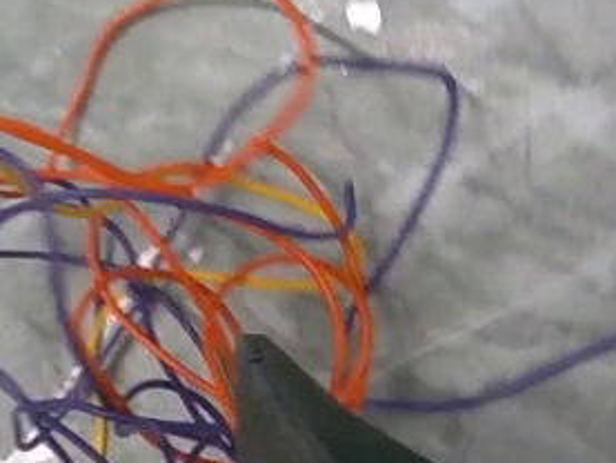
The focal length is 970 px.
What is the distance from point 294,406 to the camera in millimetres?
110

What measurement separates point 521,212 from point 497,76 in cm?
2.6

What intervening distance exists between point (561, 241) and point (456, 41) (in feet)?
0.141

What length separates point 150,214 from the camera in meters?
0.214

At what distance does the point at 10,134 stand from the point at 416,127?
0.096m

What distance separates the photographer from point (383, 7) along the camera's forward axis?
0.655 feet

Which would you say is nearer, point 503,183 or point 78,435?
point 503,183

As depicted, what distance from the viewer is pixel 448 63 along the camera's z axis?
0.196 meters

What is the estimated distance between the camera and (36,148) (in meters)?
0.222

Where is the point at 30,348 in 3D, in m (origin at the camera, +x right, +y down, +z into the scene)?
(-0.066, 0.028, 0.223)

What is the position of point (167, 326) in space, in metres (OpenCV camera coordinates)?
(-0.032, 0.021, 0.213)

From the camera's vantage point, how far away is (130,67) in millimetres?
216

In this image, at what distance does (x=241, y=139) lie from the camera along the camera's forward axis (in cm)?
20.8

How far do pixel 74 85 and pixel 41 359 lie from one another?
0.065m

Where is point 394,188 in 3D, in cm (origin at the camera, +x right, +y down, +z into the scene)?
(1.6, -0.9, 19.9)

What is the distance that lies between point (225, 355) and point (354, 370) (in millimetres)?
29

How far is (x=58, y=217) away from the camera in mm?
220

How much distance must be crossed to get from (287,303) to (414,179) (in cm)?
3.6

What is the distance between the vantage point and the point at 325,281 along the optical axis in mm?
201
